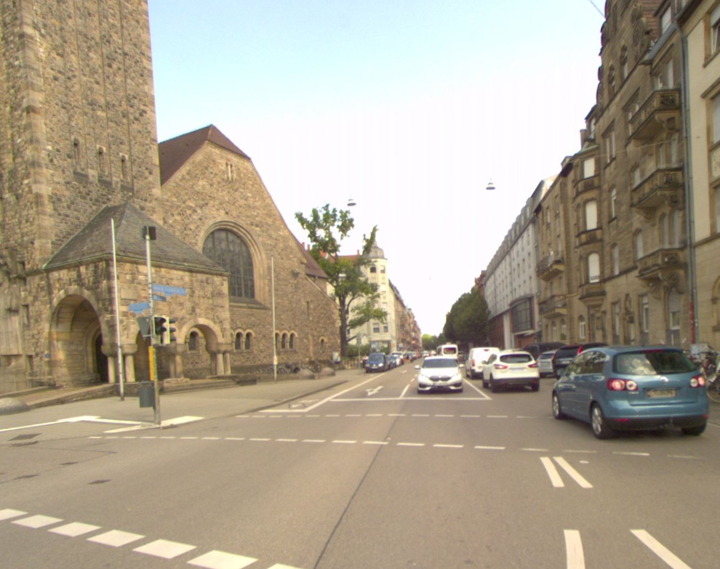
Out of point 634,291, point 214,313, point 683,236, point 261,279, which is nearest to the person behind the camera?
point 683,236

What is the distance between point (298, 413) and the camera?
1603 centimetres

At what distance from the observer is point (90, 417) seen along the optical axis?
712 inches

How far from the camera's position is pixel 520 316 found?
58432 mm

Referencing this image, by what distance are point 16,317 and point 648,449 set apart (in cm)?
3187

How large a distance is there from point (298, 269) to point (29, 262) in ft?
72.4

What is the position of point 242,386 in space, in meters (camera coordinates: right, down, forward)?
(-6.37, 5.88, 28.27)

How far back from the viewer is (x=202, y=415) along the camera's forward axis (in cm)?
1691

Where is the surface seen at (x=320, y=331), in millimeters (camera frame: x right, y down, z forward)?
(-3553, 5047, 50756)

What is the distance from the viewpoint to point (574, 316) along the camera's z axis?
3817 centimetres

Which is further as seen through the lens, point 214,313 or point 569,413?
point 214,313

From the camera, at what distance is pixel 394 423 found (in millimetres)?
11644

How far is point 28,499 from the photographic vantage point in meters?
7.01

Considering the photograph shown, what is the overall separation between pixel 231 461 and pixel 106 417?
11154 mm

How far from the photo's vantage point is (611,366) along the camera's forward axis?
23.7 ft

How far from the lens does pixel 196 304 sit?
2881cm

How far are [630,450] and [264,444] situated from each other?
702 cm

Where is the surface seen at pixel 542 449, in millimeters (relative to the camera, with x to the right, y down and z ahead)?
(3111, 2757, 7537)

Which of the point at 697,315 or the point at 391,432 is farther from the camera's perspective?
the point at 697,315

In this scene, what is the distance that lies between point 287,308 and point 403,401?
96.6 ft

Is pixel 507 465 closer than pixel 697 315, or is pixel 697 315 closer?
pixel 507 465

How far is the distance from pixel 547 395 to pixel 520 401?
2.37m

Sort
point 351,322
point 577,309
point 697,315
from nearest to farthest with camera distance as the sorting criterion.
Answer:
point 697,315
point 577,309
point 351,322
